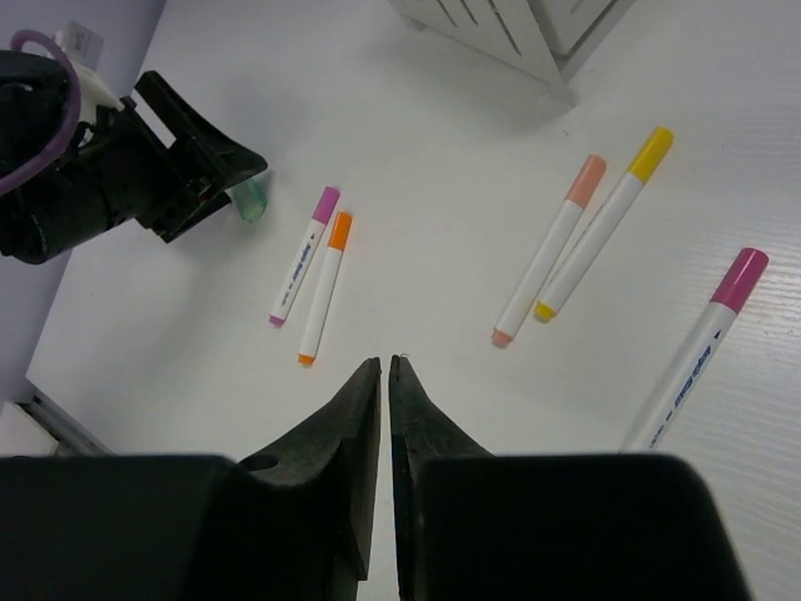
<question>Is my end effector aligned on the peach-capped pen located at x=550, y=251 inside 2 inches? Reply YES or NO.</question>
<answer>NO</answer>
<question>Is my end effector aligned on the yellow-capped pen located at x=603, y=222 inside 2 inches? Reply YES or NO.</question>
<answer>NO</answer>
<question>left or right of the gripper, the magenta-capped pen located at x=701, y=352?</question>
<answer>right</answer>
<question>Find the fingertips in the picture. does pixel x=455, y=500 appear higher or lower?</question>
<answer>lower</answer>
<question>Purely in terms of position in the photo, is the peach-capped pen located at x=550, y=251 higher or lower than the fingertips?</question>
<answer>higher</answer>
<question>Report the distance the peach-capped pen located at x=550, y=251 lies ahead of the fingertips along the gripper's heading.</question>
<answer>4.9 inches</answer>
